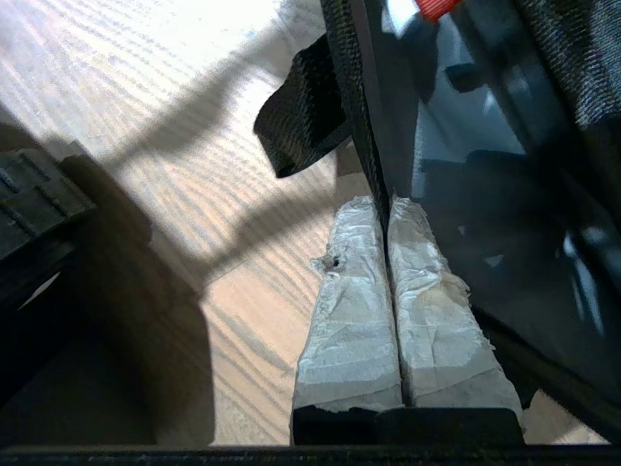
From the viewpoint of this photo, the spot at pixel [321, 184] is 300 millimetres away.
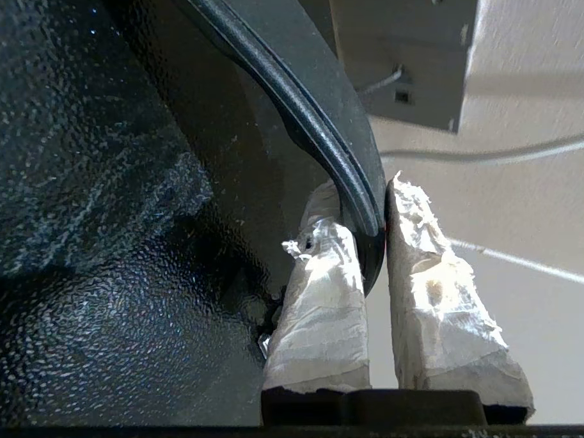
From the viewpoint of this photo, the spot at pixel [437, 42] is 270 millimetres away.
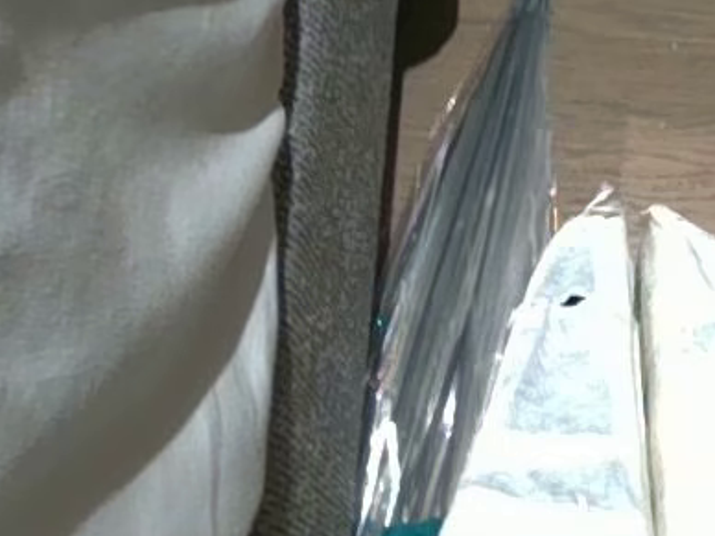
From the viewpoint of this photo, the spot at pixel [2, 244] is 228 millimetres away.
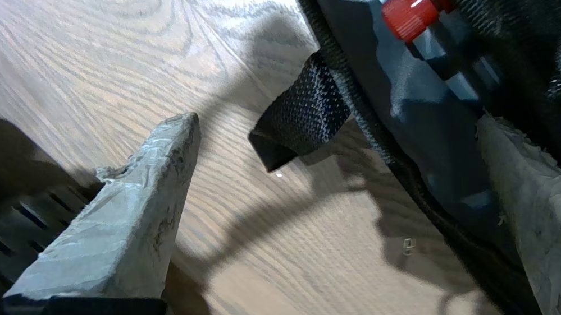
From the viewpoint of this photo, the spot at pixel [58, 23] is 307 millimetres away.
